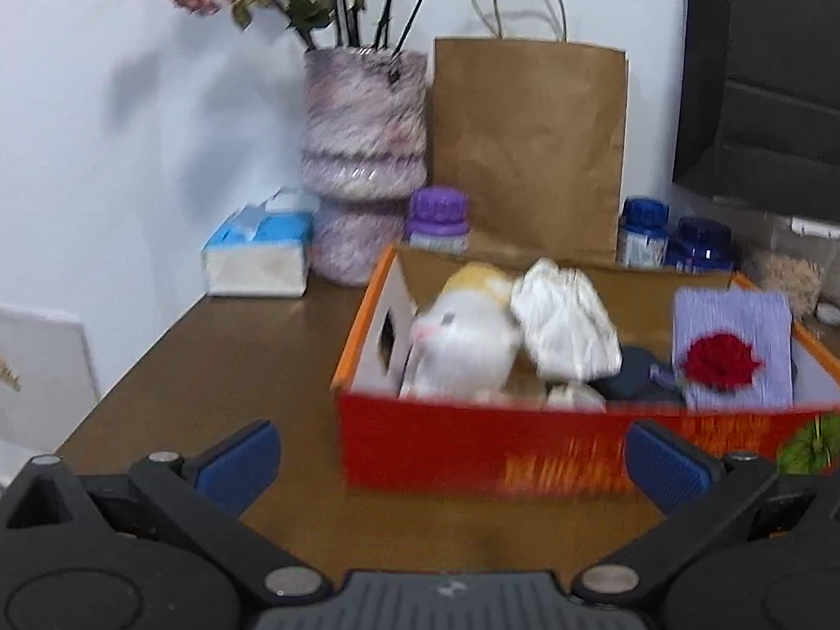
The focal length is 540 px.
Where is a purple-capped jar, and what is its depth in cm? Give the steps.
Location: (436, 220)
Edges: (407, 213), (470, 224)
Apparent span = sqrt((470 - 407)**2 + (224 - 213)**2) = 64 px
Physical span ~ 6.1 cm
Depth = focal length * physical span / apparent span = 540 * 6.1 / 64 = 51.5 cm
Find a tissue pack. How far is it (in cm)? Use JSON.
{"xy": [259, 253], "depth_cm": 49.5}
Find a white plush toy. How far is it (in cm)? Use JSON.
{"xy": [462, 343], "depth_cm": 29.3}
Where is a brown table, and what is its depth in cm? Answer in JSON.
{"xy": [226, 358], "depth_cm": 40.1}
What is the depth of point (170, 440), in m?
0.303
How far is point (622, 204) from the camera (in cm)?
62.0
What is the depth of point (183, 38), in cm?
56.1
